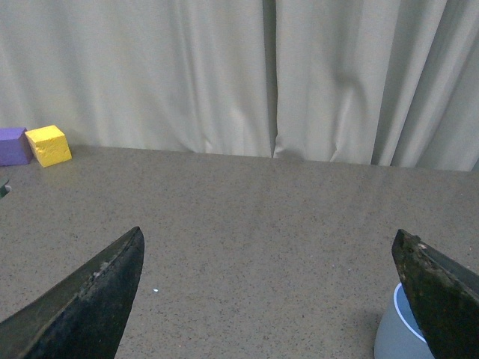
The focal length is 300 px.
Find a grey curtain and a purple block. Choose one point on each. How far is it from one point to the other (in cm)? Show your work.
Grey curtain: at (262, 75), depth ≈ 59.3 cm
Purple block: at (13, 146), depth ≈ 60.3 cm
Offset in the image plane ≈ 52.4 cm
Depth offset = 60.3 - 59.3 = 1.0 cm
Total distance = sqrt(offset in the image plane^2 + depth offset^2) = sqrt(52.4^2 + 1.0^2) = 52.4 cm
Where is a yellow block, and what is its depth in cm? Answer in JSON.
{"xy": [49, 144], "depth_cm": 61.0}
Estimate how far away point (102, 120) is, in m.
0.674
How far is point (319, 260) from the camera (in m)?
0.441
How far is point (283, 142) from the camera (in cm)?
66.7
